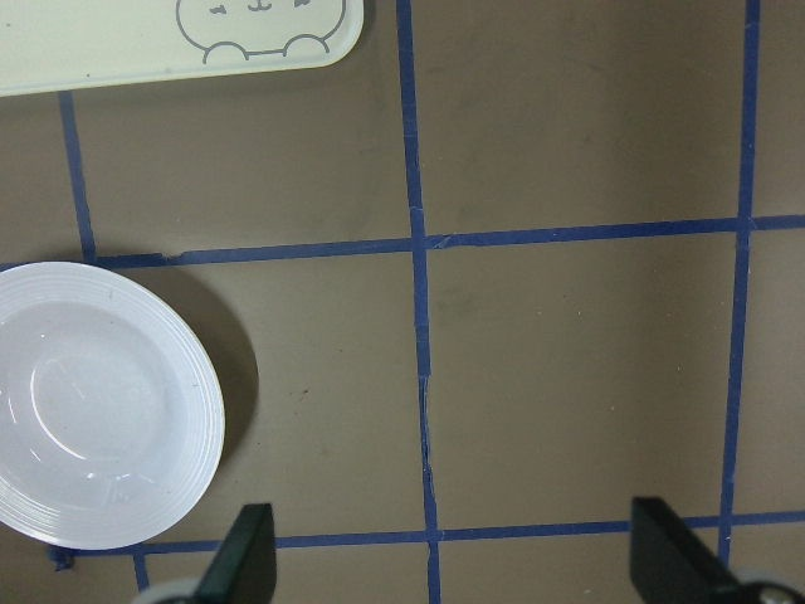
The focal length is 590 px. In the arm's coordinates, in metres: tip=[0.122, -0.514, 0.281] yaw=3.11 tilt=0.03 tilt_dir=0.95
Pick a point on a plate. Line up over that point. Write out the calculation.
Plate: pixel (113, 405)
Going straight down, the gripper lands at: (427, 326)
Gap right in the image ~ -0.247 m
Gap up in the image ~ -0.057 m
Image right, in the arm's axes = (cos(yaw), sin(yaw)) = (cos(3.11), sin(3.11)) = (-1.000, 0.032)
Image up, in the arm's axes = (-sin(yaw), cos(yaw)) = (-0.032, -1.000)
Move = gap right * image right + gap up * image up = -0.247 * (-1.000, 0.032) + (-0.057) * (-0.032, -1.000) = (0.249, 0.049) m
Goal = tip + move = (0.122, -0.514) + (0.249, 0.049) = (0.371, -0.465) m
Length of the move = sqrt(0.249**2 + 0.049**2) = 0.254 m
Lined up before moving (within 0.02 m)? 0.254 >= 0.02, so no
